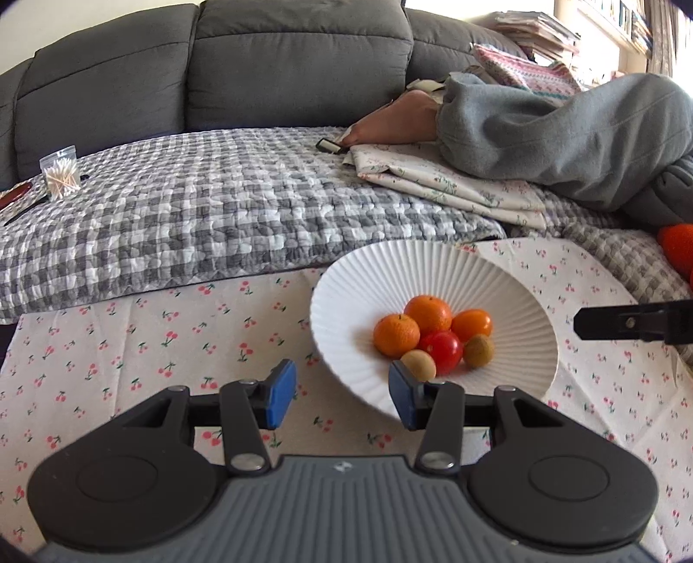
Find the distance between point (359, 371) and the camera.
21.8 cm.
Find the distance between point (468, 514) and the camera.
4.4 cm.
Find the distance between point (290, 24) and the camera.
60.6 cm.
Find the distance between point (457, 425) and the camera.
7.3 cm.
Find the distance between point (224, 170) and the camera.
40.7 cm.
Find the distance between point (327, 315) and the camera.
25.1 cm.
